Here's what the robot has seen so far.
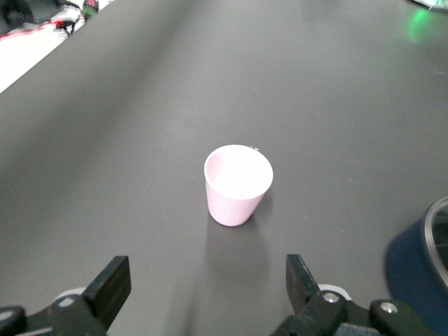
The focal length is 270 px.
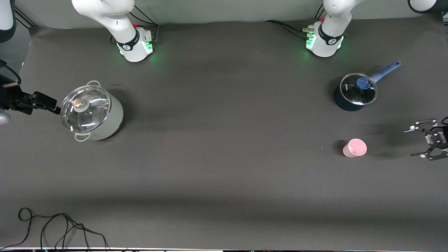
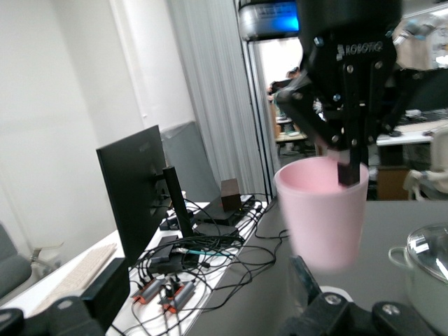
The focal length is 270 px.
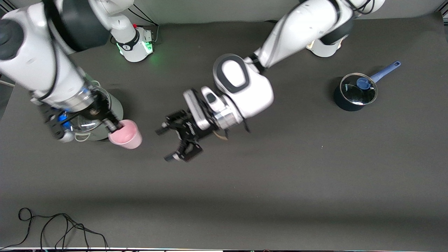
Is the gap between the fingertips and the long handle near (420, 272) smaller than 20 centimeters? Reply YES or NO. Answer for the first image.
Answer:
NO
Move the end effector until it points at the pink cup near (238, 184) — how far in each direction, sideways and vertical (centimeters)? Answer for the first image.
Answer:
2.6 to the right, 2.8 up
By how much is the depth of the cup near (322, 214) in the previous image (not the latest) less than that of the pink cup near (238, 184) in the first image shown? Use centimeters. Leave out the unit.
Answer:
9.9
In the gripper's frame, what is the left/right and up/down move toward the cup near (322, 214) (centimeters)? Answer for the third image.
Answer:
9.8 to the right, 1.5 up
